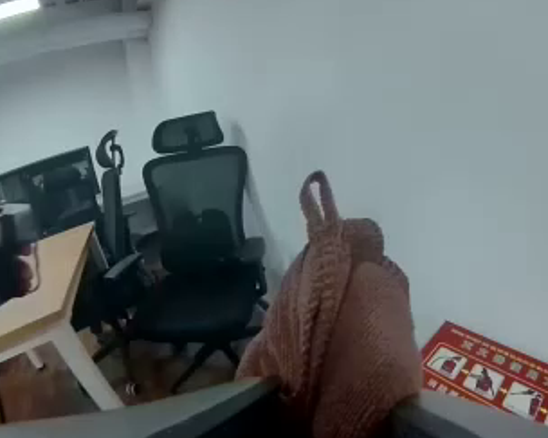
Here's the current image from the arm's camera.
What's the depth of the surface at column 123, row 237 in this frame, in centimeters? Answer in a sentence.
The distance between the lens and the surface at column 123, row 237 is 104.0 cm.
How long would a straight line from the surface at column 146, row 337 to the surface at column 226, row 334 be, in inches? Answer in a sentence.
The surface at column 146, row 337 and the surface at column 226, row 334 are 11.5 in apart.
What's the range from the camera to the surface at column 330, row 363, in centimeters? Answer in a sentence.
The surface at column 330, row 363 sits 7.8 cm from the camera.
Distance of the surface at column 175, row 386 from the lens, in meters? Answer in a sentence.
From the lens, the surface at column 175, row 386 is about 1.078 m away.
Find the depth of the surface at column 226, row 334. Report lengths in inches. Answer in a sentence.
The surface at column 226, row 334 is at a depth of 33.6 in.
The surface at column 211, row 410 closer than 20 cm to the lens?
yes
